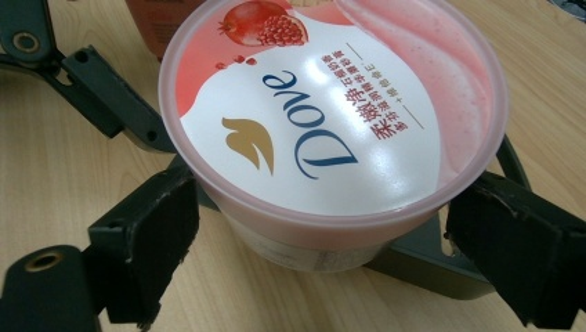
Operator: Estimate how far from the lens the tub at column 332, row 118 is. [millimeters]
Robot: 69mm
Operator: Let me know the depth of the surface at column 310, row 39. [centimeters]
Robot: 7.8cm
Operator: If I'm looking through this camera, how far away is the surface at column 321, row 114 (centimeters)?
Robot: 7.0cm
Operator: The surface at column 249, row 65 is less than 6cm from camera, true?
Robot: No
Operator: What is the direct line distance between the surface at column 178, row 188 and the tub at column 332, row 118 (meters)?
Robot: 0.040m
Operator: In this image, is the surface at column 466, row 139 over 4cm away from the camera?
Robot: Yes
